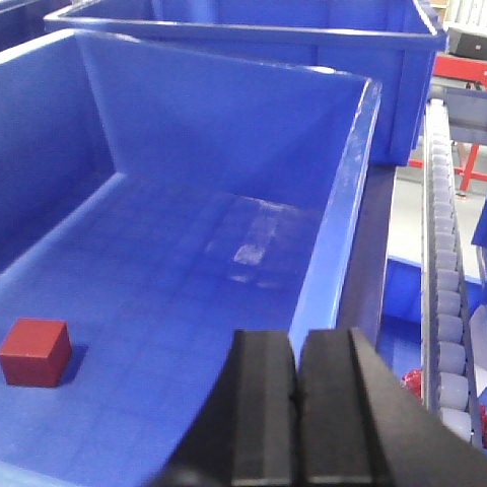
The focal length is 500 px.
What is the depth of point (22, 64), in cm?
47.1
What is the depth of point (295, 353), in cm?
19.9
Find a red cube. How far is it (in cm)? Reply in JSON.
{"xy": [35, 352], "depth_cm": 35.8}
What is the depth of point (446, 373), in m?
0.43
